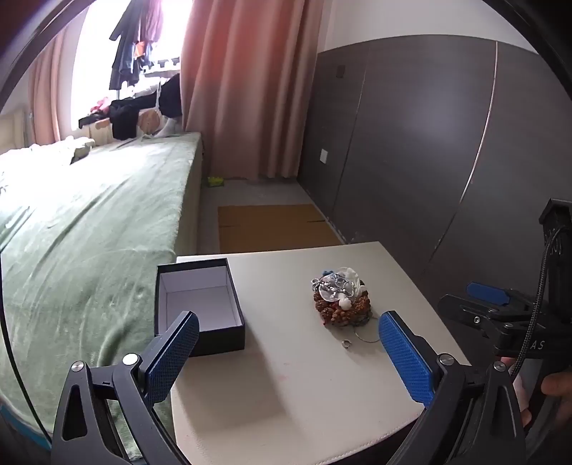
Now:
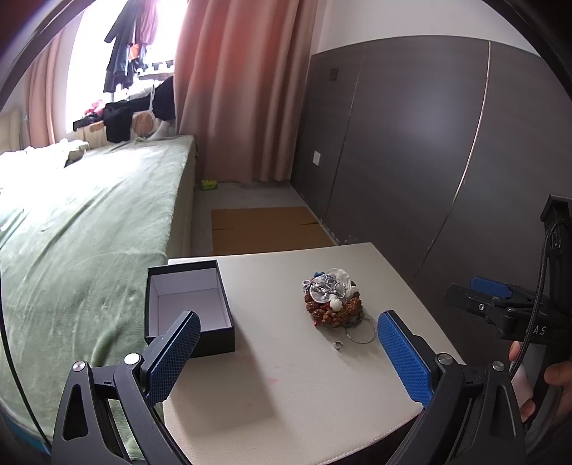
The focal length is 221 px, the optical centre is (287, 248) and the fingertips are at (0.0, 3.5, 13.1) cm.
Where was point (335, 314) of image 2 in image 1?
[344, 313]
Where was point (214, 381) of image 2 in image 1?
[223, 379]
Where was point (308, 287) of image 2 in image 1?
[317, 286]
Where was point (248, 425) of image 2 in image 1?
[257, 422]
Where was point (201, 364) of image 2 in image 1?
[210, 361]
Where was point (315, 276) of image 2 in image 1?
[324, 275]
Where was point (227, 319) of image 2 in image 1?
[237, 317]
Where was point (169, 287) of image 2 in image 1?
[178, 284]
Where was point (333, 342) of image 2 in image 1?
[341, 341]
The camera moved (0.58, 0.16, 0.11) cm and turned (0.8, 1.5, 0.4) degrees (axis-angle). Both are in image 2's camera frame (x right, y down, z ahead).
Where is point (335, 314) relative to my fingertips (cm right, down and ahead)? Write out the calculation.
Same point in image 1: (344, 313)
Lens distortion: small
Corrected for the turn = (344, 313) rotated by (-0.8, -1.5, -0.4) degrees = (339, 316)
Shift in x = 339 − 335 = 4 px, too small to triangulate
Estimated depth ≈ 28.8 cm
Right of the camera ≈ 6.5 cm
Down from the camera ≈ 9.0 cm
Offset = (right, down, depth) − fingertips = (6.5, 9.0, 28.8) − (0.0, 3.5, 13.1) = (6.5, 5.5, 15.7) cm
Between the fingers? no
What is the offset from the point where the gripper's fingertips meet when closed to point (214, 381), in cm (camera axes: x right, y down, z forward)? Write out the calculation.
Same point in image 1: (223, 379)
Lens distortion: too large to triangulate
Estimated depth ≈ 21.6 cm
Right of the camera ≈ -8.6 cm
Down from the camera ≈ 15.7 cm
Offset = (right, down, depth) − fingertips = (-8.6, 15.7, 21.6) − (0.0, 3.5, 13.1) = (-8.6, 12.2, 8.5) cm
Between the fingers? no
